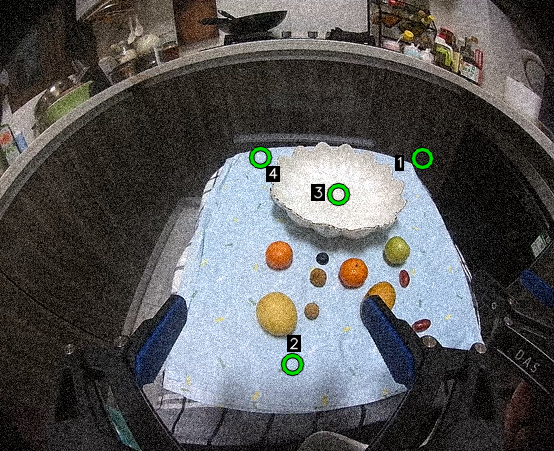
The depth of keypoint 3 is 0.458 metres.
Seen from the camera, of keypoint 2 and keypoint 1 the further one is keypoint 1.
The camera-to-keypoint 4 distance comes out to 0.575 metres.
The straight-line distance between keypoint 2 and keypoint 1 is 0.948 metres.
